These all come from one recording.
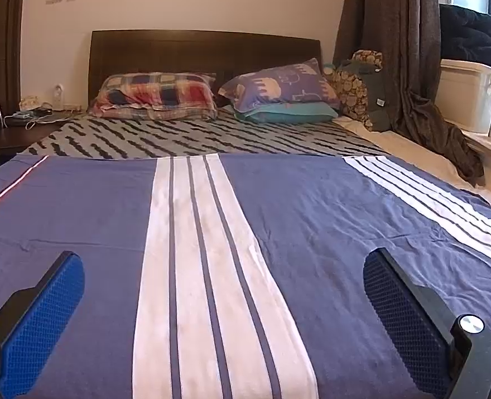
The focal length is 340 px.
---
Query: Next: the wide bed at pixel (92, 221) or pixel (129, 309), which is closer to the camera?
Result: pixel (129, 309)
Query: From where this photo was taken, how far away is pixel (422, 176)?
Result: 104.8 centimeters
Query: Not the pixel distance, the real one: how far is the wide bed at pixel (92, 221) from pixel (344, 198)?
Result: 59.9 centimeters
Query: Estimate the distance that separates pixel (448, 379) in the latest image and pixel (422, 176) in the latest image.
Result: 113.2 centimeters
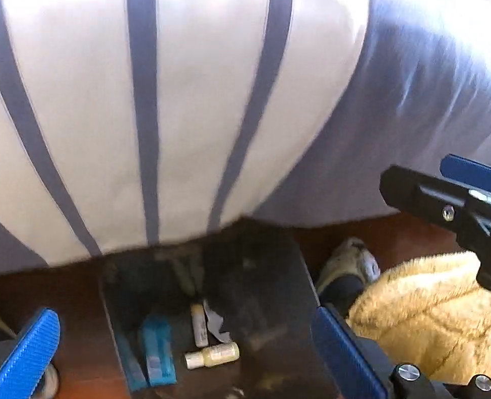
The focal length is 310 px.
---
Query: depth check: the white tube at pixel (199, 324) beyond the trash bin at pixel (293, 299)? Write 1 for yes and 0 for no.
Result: 1
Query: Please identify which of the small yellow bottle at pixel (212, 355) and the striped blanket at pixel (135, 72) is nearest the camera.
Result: the striped blanket
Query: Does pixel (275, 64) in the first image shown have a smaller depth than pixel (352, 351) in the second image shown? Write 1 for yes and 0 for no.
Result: 0
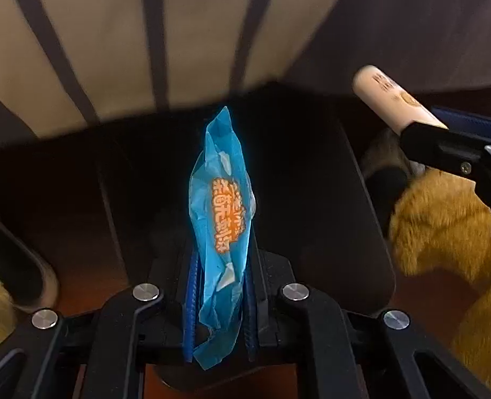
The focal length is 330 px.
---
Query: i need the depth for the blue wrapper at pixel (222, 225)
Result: 10.2 centimeters
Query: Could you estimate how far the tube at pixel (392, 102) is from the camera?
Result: 14.6 centimeters
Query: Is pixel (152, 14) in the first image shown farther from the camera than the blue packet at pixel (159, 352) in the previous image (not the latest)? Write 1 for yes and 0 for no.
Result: 1
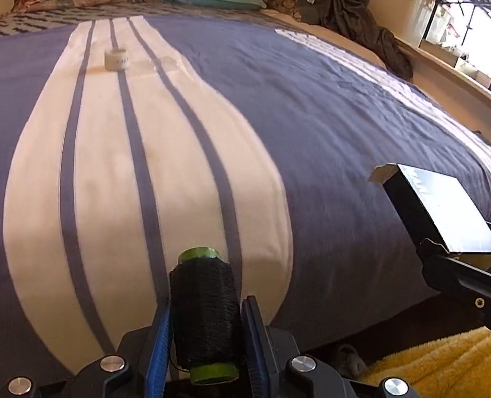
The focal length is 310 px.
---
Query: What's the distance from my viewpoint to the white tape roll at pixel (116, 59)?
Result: 35.2 centimeters
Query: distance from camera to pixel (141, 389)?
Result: 6.3 centimeters
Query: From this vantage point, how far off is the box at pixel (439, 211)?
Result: 15.5 centimeters
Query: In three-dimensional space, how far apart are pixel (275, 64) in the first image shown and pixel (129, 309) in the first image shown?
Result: 191.8 centimeters
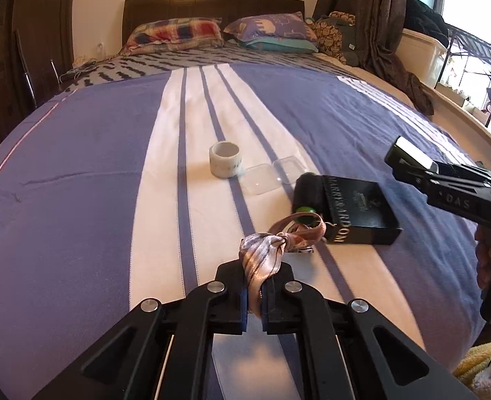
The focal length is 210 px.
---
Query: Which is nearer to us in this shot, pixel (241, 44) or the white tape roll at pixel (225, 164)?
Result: the white tape roll at pixel (225, 164)
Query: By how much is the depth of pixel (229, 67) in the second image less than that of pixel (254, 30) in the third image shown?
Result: 4.3 centimeters
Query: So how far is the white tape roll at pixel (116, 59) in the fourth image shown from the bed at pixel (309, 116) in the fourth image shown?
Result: 25.5 centimeters
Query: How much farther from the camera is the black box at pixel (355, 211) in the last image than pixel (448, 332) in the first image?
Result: 9.4 centimeters
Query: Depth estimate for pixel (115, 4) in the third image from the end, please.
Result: 11.5 centimeters
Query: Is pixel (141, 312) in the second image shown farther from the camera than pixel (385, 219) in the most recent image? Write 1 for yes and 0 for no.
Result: 1
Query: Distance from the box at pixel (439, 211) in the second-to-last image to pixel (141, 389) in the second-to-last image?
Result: 17.2 centimeters
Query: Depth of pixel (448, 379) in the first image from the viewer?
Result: 6.3 centimeters
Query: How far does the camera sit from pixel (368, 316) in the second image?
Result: 37.8 centimeters
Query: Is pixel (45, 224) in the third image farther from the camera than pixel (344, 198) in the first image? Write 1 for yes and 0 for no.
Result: 0
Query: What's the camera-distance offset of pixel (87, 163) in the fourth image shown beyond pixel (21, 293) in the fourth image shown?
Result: 4.4 centimeters
